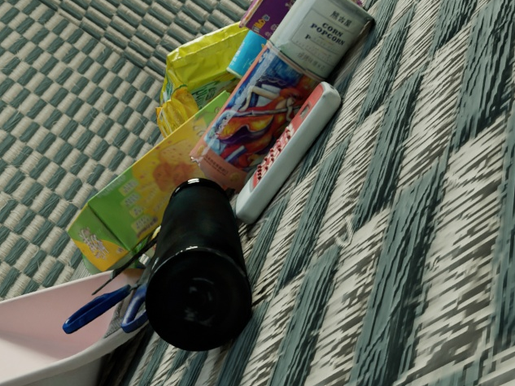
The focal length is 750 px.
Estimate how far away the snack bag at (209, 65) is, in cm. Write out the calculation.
Edge pixels: (161, 101), (248, 30)
True size across the line of sight ≈ 17.7 cm
Size in the image = √((248 - 161)² + (101 - 30)²) = 112 px
Depth = focal length · true size / size in the image = 750 · 17.7 / 112 = 118.5 cm
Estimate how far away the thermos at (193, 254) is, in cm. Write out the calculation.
Edge pixels: (199, 178), (198, 351)
True size across the line of sight ≈ 13.8 cm
Size in the image = √((199 - 198)² + (351 - 178)²) = 173 px
Depth = focal length · true size / size in the image = 750 · 13.8 / 173 = 59.8 cm
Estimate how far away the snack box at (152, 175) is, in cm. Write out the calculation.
Edge pixels: (229, 93), (76, 246)
True size across the line of sight ≈ 24.8 cm
Size in the image = √((229 - 76)² + (246 - 93)²) = 216 px
Depth = focal length · true size / size in the image = 750 · 24.8 / 216 = 86.1 cm
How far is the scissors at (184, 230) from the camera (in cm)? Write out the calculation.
Edge pixels: (91, 294), (243, 264)
True size across the line of sight ≈ 17.0 cm
Size in the image = √((243 - 91)² + (294 - 264)²) = 155 px
Depth = focal length · true size / size in the image = 750 · 17.0 / 155 = 82.3 cm
